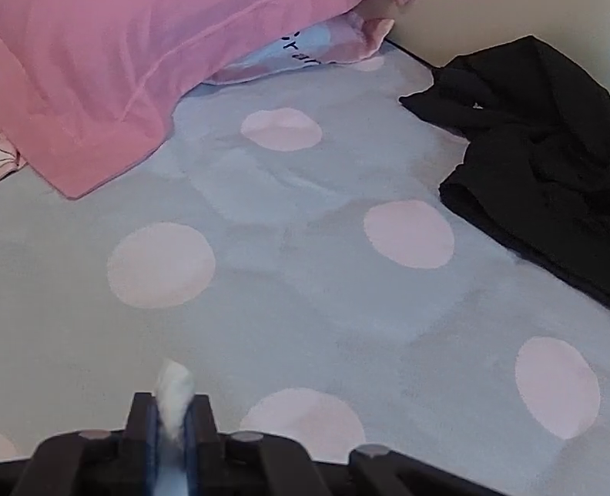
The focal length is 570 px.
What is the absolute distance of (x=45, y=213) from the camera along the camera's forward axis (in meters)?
0.40

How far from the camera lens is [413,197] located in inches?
18.27

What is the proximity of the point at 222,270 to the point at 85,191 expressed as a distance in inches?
5.17

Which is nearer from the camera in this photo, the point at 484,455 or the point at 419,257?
the point at 484,455

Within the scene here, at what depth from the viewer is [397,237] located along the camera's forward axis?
42.6 cm

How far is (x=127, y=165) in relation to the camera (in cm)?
44.2

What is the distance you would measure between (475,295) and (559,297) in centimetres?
7.5

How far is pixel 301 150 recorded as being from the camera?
488 millimetres

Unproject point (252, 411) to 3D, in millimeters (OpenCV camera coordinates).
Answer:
(-27, 89, 307)

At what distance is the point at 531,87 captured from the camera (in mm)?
494

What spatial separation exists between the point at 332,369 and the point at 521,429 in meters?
0.12

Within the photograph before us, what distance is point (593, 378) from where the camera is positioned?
0.36 m

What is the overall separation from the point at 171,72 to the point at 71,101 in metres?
0.09

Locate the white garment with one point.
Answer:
[172, 386]

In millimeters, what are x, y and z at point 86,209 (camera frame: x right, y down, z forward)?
(-159, -29, 404)

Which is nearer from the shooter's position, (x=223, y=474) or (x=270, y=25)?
(x=223, y=474)

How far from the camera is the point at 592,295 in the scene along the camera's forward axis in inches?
16.21

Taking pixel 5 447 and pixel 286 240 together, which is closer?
pixel 5 447
